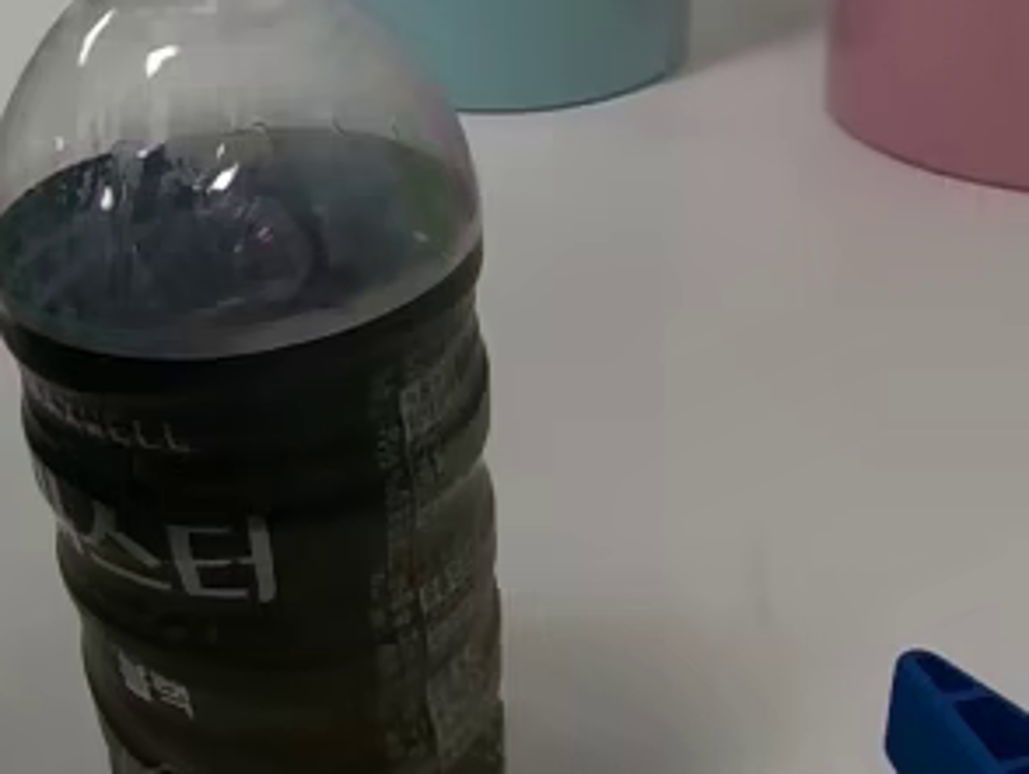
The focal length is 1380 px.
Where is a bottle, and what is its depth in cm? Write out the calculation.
Pixel: (243, 379)
Opposite edges: (6, 344), (478, 322)
Span in pixels = sqrt((478 - 6)^2 + (344 - 322)^2) = 473 px
True span ≈ 6.2 cm
Distance from the camera = focal length * true span / span in pixels = 1380 * 6.2 / 473 = 18.1 cm
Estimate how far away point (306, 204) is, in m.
0.165
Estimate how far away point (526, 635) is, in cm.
28.4
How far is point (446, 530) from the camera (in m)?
0.194
